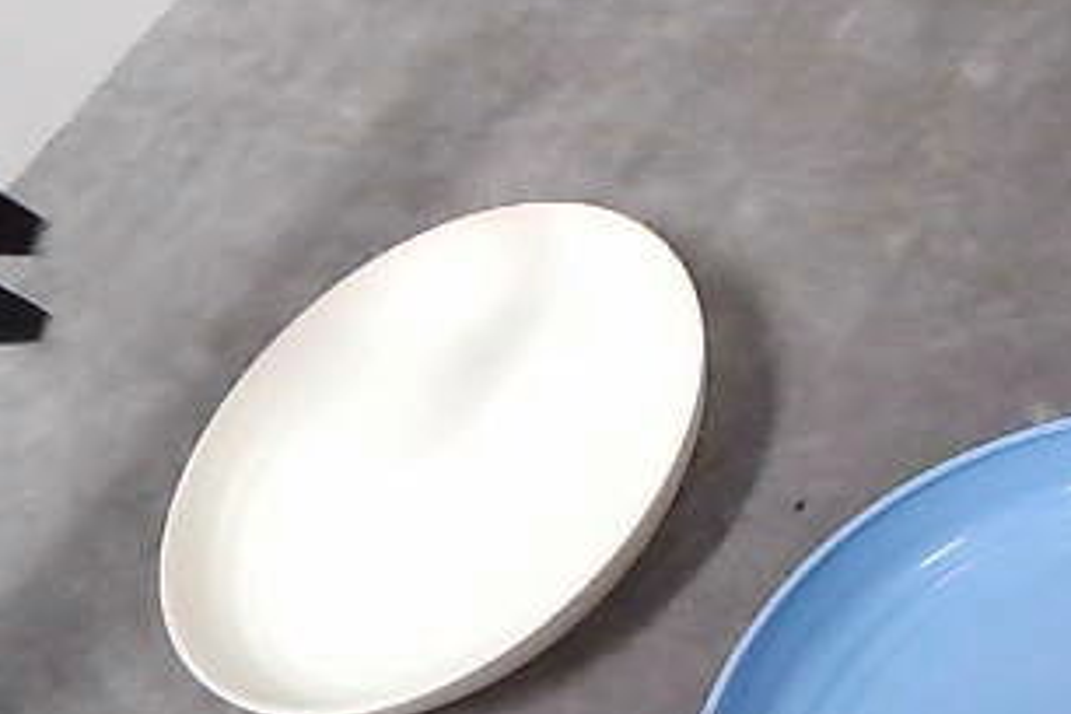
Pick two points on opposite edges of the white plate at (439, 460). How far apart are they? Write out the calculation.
True span ≈ 19.5 cm
Edges: (194, 678), (680, 261)
Span in pixels = sqrt((680 - 194)^2 + (678 - 261)^2) = 640 px
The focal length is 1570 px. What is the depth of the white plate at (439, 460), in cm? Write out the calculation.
Depth = focal length * true span / span in pixels = 1570 * 19.5 / 640 = 47.8 cm
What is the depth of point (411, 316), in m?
0.56
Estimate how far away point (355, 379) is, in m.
0.56
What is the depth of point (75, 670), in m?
0.56
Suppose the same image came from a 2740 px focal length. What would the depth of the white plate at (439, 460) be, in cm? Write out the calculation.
Depth = focal length * true span / span in pixels = 2740 * 19.5 / 640 = 83.5 cm
